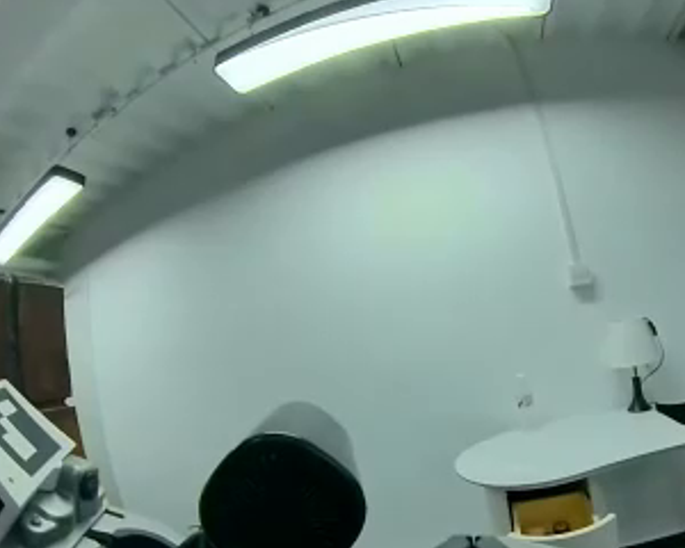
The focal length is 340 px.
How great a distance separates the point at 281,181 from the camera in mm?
1847

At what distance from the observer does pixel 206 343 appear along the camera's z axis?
1860mm

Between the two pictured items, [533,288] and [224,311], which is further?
[224,311]

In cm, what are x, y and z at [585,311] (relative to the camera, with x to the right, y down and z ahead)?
(92.2, 10.4, 111.7)

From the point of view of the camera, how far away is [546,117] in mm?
1366

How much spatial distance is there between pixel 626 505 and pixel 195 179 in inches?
108.78

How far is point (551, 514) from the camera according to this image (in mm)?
678

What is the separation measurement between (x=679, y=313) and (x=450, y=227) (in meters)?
1.028

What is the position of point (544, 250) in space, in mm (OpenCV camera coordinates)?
(779, -133, 1242)

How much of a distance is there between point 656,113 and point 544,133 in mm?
564

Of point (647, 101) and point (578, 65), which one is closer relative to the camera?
point (647, 101)

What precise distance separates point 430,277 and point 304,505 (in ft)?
4.421

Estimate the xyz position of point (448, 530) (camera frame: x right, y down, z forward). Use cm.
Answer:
(37.7, 107.2, 115.0)

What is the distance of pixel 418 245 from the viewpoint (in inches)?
57.78

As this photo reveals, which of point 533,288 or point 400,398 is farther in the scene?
point 400,398

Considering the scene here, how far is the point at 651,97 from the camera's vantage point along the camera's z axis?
1.185 meters

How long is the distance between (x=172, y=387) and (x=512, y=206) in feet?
6.417

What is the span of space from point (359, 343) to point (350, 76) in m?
1.358

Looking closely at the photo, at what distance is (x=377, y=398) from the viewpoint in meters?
1.404

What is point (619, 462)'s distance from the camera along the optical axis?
55.7cm

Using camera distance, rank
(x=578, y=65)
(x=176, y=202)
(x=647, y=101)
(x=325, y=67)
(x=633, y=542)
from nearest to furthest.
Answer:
(x=633, y=542)
(x=647, y=101)
(x=578, y=65)
(x=325, y=67)
(x=176, y=202)

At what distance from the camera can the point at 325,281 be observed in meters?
1.617

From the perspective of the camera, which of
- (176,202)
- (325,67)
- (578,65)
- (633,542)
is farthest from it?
(176,202)
